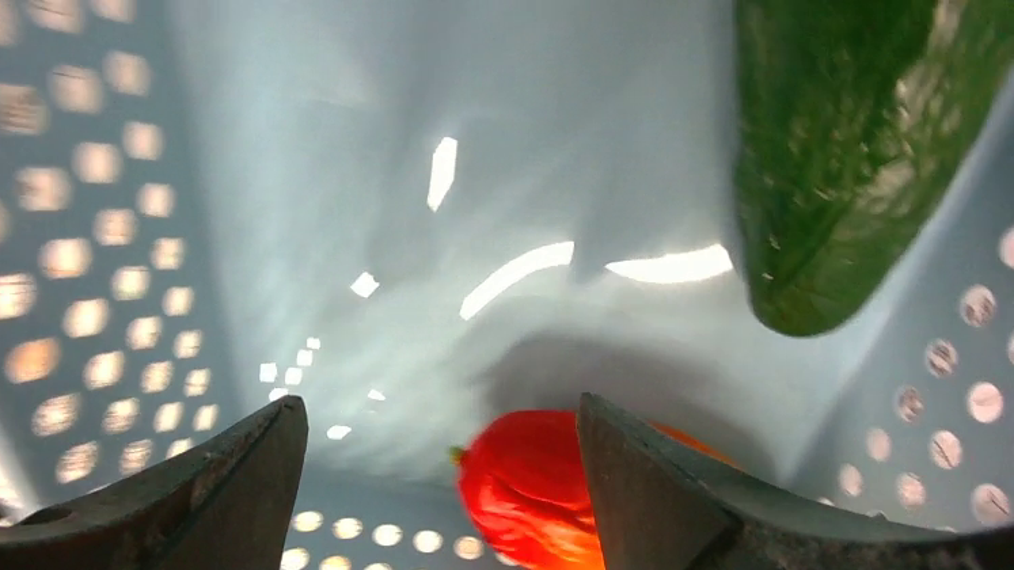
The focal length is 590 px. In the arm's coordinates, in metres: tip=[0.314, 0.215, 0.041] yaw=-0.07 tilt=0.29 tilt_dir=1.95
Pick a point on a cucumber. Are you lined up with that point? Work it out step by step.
Cucumber: at (872, 75)
Spot straight below the gripper: (457, 323)
Offset right in the picture ≈ 0.070 m
Offset up in the picture ≈ 0.081 m
Picture right, in the arm's axes = (cos(yaw), sin(yaw)) = (cos(-0.07), sin(-0.07)) = (0.998, -0.070)
Picture up, in the arm's axes = (-sin(yaw), cos(yaw)) = (0.070, 0.998)
Move = offset right × picture right + offset up × picture up = 0.070 × (0.998, -0.070) + 0.081 × (0.070, 0.998) = (0.076, 0.076) m
Target = tip + move = (0.314, 0.215) + (0.076, 0.076) = (0.390, 0.291) m
Distance to move = √(0.076² + 0.076²) = 0.107 m
Lined up (within 0.02 m)? 0.107 ≥ 0.02, so no
